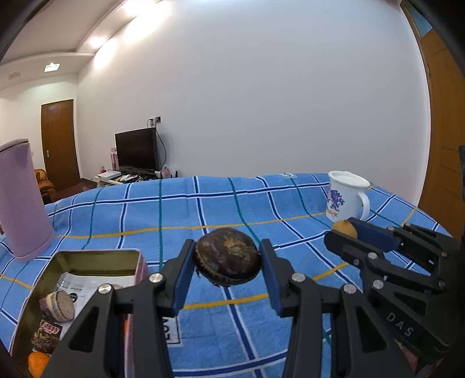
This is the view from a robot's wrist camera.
Input: Determine the distance from the dark brown fruit located at [228, 256] to the open tin located at [87, 257].
A. 21 cm
B. 71 cm
C. 38 cm
D. 130 cm
Output: A. 21 cm
Input: Is the breadth of the dark brown fruit smaller than 2 cm?
A. No
B. Yes
Output: A. No
Input: Quick one: the dark brown fruit or the open tin, which is farther out from the camera?
A. the open tin
B. the dark brown fruit
Output: A. the open tin
